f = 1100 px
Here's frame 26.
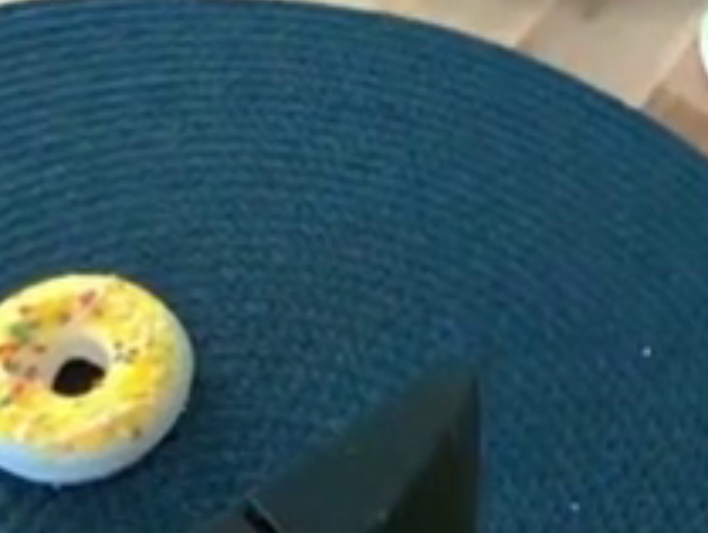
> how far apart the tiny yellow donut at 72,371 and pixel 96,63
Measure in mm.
The 3D distance between the tiny yellow donut at 72,371 and pixel 96,63 comes to 100 millimetres.
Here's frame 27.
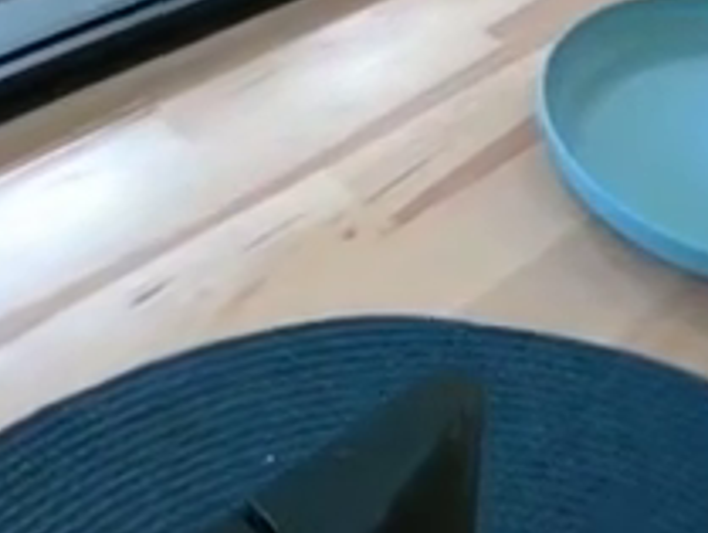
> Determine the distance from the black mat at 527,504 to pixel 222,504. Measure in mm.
Going straight from the black mat at 527,504 to pixel 222,504 covers 91 millimetres.
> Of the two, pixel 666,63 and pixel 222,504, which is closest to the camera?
Between pixel 666,63 and pixel 222,504, the one that comes first in depth is pixel 222,504.
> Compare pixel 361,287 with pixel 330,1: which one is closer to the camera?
Of the two, pixel 361,287 and pixel 330,1, the one nearest the camera is pixel 361,287.
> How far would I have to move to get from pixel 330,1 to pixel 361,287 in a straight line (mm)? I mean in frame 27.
The Euclidean distance from pixel 330,1 to pixel 361,287 measures 182 millimetres.
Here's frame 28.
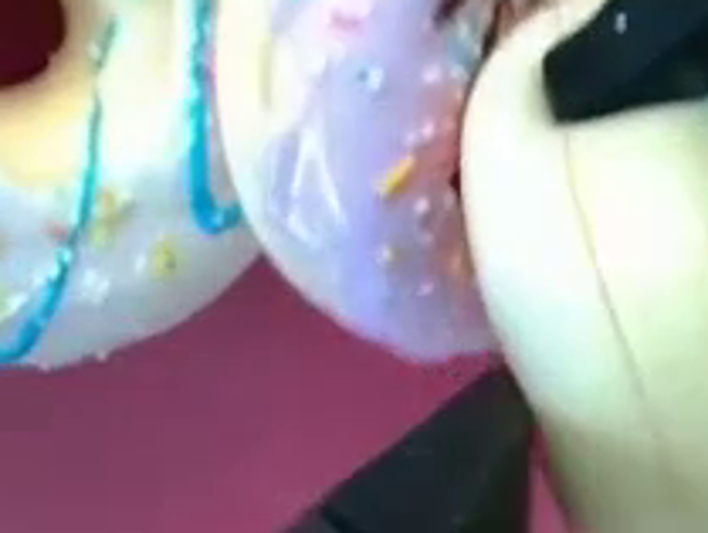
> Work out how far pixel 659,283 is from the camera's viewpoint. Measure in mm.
The depth of pixel 659,283 is 89 millimetres.
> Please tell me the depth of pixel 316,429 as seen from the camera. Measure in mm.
The range from the camera to pixel 316,429 is 186 millimetres.
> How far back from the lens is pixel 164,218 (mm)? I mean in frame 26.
The camera is separated from pixel 164,218 by 310 millimetres.
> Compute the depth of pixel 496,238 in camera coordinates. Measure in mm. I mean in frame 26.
As far as I can tell, pixel 496,238 is 308 millimetres from the camera.
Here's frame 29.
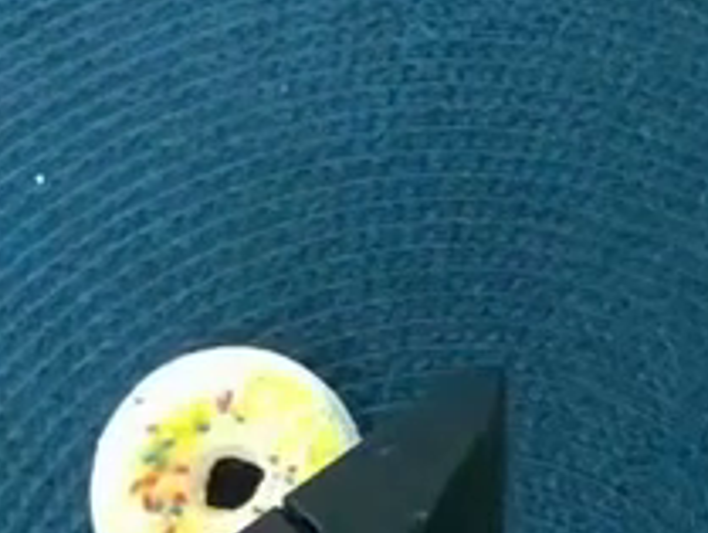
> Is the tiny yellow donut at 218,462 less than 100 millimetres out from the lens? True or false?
false
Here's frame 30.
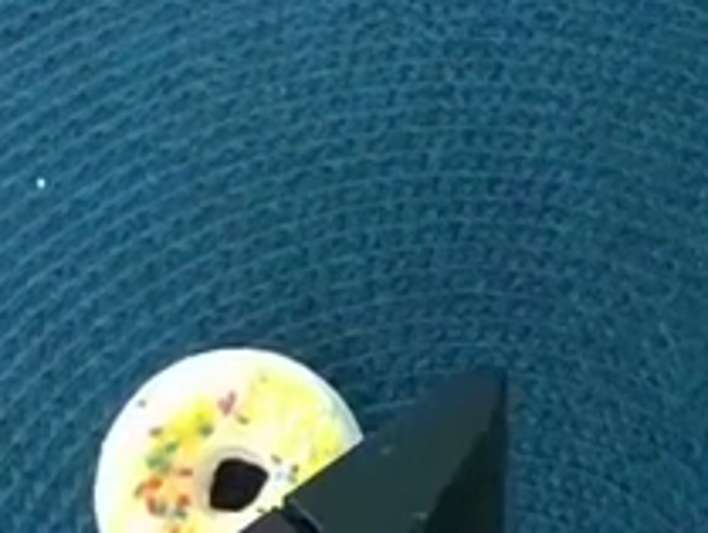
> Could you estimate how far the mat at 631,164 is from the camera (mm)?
The mat at 631,164 lies at roughly 230 millimetres from the camera.
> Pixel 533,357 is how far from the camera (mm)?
The estimated depth of pixel 533,357 from the camera is 227 millimetres.
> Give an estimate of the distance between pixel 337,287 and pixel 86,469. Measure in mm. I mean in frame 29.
The actual distance between pixel 337,287 and pixel 86,469 is close to 61 millimetres.
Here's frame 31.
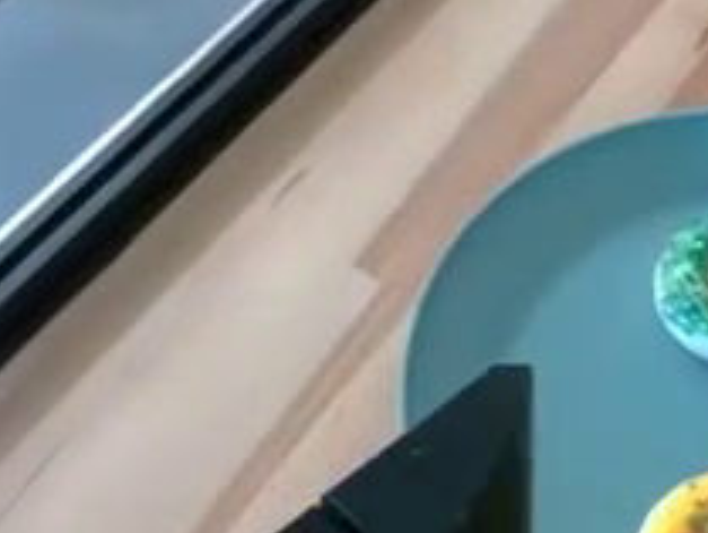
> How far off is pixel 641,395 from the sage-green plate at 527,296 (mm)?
The Euclidean distance from the sage-green plate at 527,296 to pixel 641,395 measures 49 millimetres.
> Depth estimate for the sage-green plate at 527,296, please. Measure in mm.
The distance from the camera to the sage-green plate at 527,296 is 337 millimetres.
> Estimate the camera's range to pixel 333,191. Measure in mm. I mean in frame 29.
Seen from the camera, pixel 333,191 lies at a depth of 239 millimetres.
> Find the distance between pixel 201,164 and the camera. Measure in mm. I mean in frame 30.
Relative to the camera, pixel 201,164 sits at a depth of 244 millimetres.
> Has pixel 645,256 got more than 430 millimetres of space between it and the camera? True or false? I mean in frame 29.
false
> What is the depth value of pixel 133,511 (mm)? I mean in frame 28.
As far as I can tell, pixel 133,511 is 182 millimetres from the camera.
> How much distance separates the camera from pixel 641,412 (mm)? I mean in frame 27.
In camera coordinates, pixel 641,412 has a depth of 362 millimetres.
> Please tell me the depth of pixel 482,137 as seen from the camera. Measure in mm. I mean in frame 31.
The camera is separated from pixel 482,137 by 388 millimetres.
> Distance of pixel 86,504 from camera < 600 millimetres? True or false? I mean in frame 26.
true
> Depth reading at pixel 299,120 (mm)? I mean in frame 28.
Measured from the camera, pixel 299,120 is 104 millimetres away.
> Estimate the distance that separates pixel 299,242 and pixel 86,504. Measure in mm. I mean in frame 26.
The vector from pixel 299,242 to pixel 86,504 has a length of 84 millimetres.
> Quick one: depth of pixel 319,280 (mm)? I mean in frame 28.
From the lens, pixel 319,280 is about 110 millimetres away.
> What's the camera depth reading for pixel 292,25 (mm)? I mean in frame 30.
Pixel 292,25 is at a depth of 246 millimetres.
